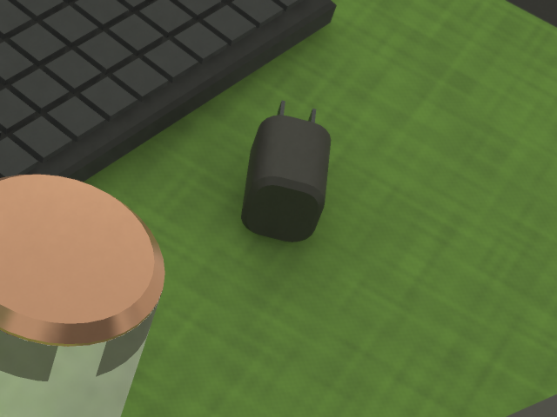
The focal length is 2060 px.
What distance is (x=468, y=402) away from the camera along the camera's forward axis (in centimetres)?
75.8

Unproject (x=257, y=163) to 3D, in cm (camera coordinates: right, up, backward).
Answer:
(-0.8, 1.7, -77.9)

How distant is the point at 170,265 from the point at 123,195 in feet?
0.12

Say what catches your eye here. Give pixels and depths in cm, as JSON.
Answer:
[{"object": "plug", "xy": [286, 177], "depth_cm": 77.0}]

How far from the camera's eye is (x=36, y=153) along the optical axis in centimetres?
76.6

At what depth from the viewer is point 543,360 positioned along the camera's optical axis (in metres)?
0.78

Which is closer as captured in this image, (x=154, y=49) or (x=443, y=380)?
(x=443, y=380)

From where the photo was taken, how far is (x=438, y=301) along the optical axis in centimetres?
79.1

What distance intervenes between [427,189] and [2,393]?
0.29 metres

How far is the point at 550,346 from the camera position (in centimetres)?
79.0

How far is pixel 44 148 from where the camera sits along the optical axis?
30.24 inches

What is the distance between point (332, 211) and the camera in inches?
31.91

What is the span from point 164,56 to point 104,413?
248 millimetres

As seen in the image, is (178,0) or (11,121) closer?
(11,121)

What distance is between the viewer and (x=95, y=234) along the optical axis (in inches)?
23.48

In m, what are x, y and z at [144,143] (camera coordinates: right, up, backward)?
(-0.053, 0.026, -0.810)

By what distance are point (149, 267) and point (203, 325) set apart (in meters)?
0.16

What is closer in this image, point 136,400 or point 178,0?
point 136,400
